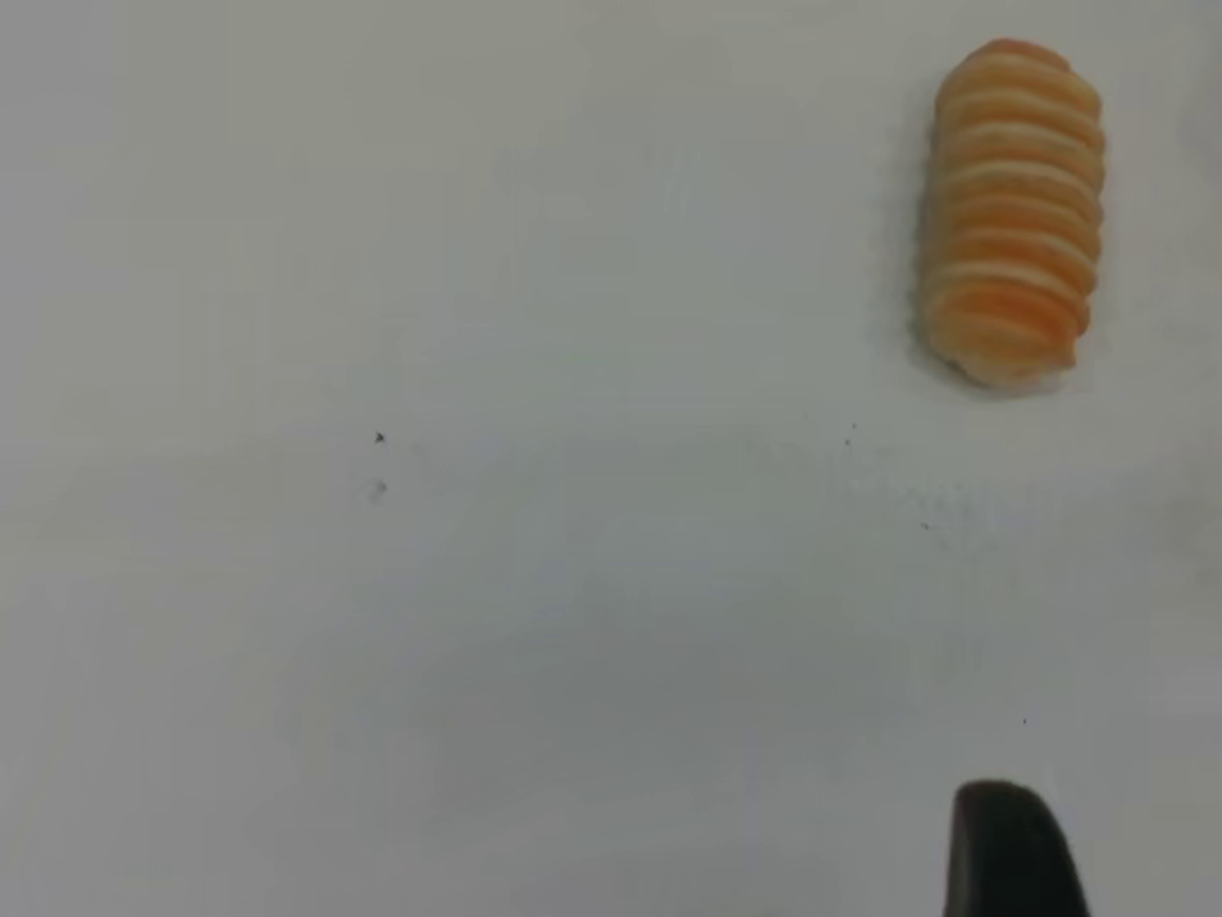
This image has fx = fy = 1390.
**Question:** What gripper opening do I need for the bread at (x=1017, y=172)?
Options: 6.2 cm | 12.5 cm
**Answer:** 6.2 cm

